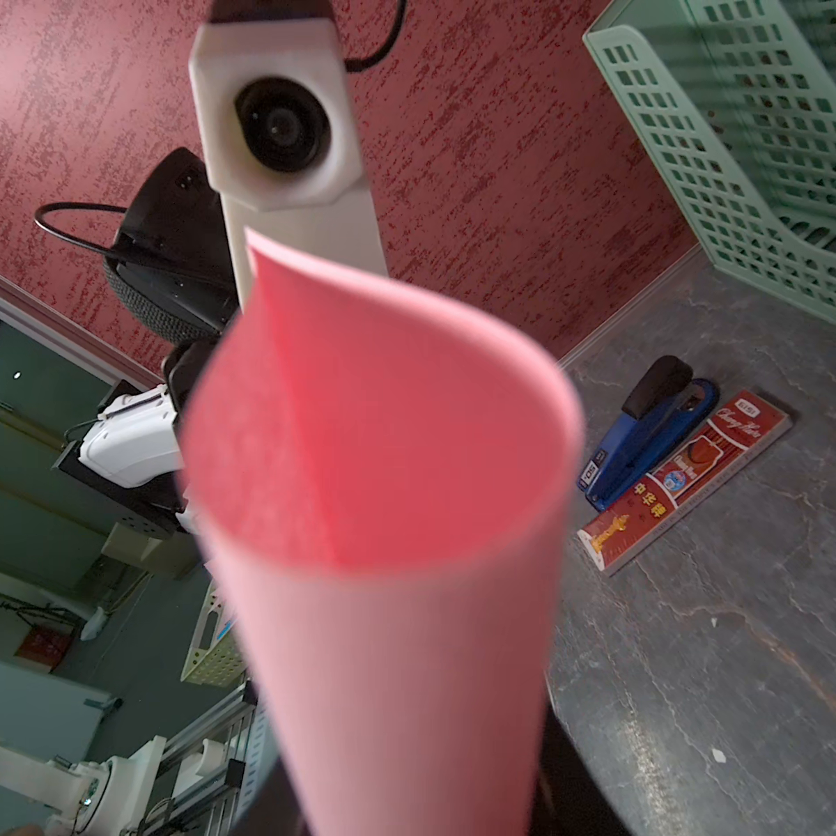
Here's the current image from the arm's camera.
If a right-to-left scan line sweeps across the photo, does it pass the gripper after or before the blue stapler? after
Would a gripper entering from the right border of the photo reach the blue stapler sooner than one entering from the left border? yes
